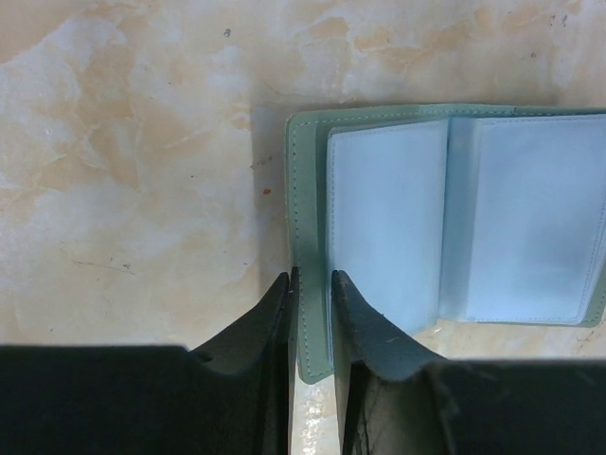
Q: The surface at (524,41) and the surface at (122,407): which of them is farther from the lens?
A: The surface at (524,41)
Q: The surface at (237,355) and the surface at (319,144): which of them is farther from the lens?
A: The surface at (319,144)
Q: The surface at (362,300) and the surface at (28,334): which of them is farther from the lens?
A: The surface at (28,334)
